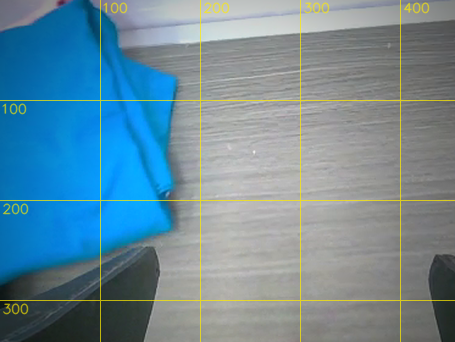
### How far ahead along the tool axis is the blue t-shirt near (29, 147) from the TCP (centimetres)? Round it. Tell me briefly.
Around 17 centimeters forward.

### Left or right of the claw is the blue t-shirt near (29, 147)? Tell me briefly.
Left, judging by the image.

